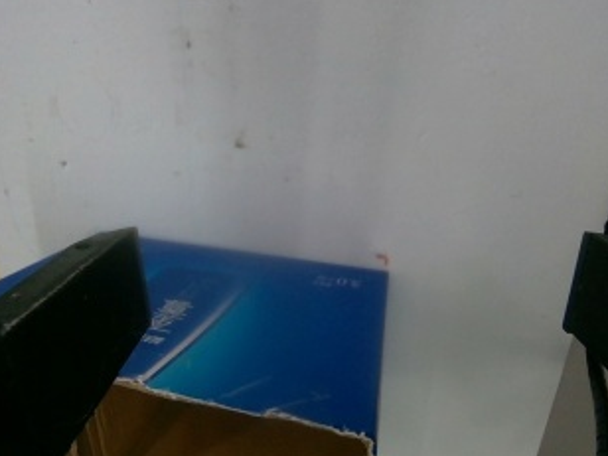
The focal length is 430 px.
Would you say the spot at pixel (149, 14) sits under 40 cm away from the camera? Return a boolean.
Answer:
True
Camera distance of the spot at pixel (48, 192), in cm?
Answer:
36.6 cm.
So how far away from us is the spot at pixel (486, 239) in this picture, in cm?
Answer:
30.1 cm.
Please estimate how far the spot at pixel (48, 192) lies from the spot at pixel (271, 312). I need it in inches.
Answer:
9.4 in.
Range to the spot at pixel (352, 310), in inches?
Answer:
10.5 in.
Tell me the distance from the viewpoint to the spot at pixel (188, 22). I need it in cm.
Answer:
29.4 cm.
